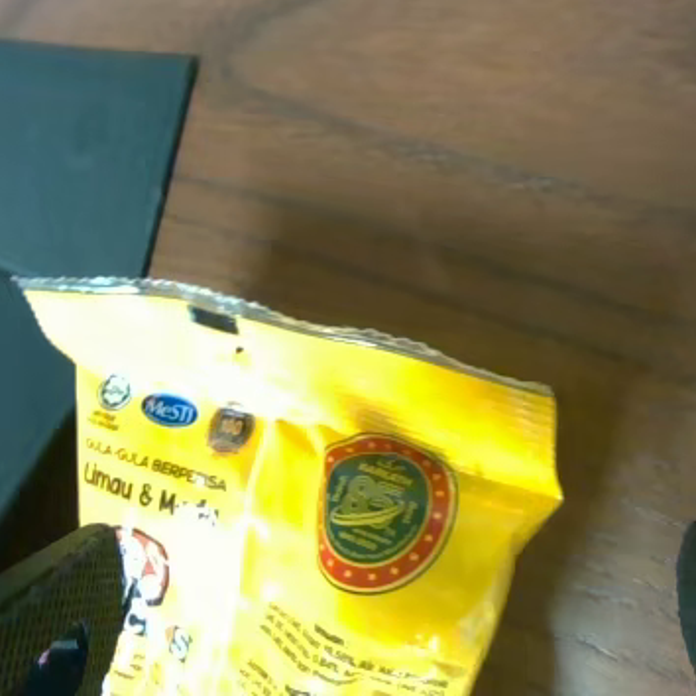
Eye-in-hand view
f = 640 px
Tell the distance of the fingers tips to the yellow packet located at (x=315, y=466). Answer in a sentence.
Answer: Distance from the claw tips to the yellow packet located at (x=315, y=466) is estimated at 2.6 cm.
